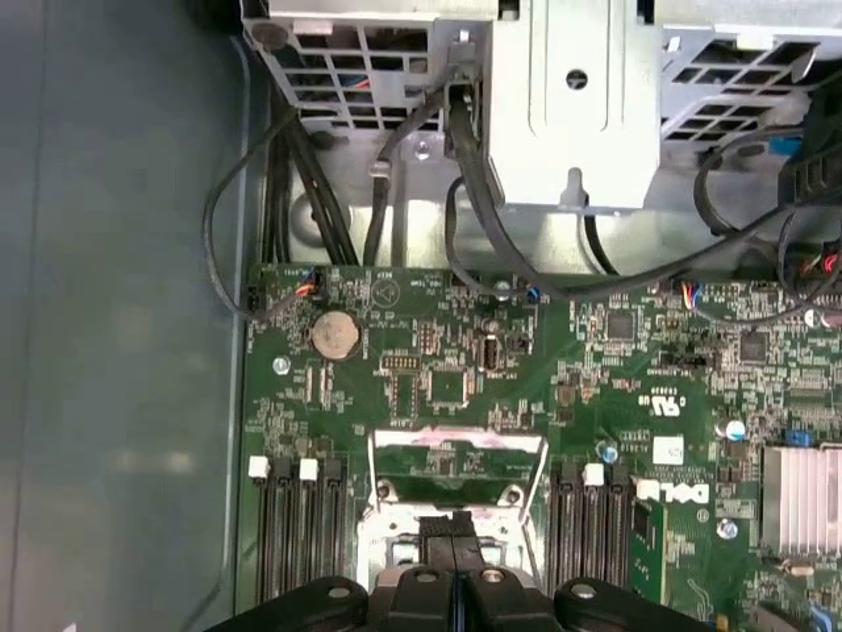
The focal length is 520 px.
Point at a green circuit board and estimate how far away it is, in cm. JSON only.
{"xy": [626, 374], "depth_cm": 22.5}
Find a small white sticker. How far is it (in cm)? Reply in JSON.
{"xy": [667, 448], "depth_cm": 22.4}
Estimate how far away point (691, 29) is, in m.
0.15
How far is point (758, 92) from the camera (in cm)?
18.5
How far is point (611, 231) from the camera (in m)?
0.24
